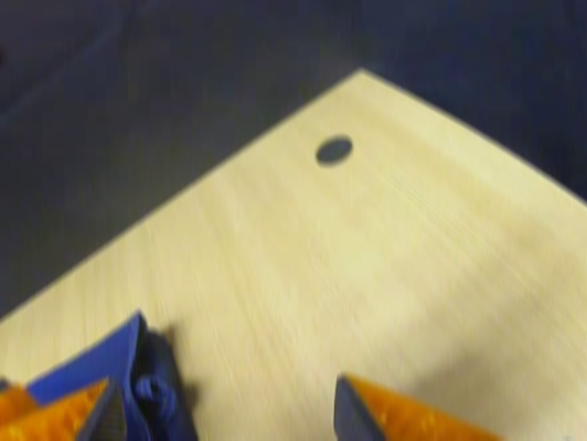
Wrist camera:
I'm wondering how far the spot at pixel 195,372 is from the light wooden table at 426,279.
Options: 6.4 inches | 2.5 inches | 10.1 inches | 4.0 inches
10.1 inches
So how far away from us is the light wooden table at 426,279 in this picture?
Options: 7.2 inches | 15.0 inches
15.0 inches
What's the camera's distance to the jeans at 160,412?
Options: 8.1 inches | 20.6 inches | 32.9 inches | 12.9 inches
12.9 inches
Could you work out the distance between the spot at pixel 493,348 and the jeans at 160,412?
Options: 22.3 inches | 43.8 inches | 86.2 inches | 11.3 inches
11.3 inches
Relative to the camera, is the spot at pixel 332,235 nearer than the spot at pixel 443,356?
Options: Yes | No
No
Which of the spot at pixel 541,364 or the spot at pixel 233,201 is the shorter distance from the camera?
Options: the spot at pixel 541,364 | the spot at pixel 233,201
the spot at pixel 541,364
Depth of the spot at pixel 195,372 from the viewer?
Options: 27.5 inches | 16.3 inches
16.3 inches
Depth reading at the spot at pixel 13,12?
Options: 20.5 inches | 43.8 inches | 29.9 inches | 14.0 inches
14.0 inches
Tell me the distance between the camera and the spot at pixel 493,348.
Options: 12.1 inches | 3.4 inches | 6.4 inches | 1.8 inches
12.1 inches
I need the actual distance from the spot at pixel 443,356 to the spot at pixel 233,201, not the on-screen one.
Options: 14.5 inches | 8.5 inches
14.5 inches
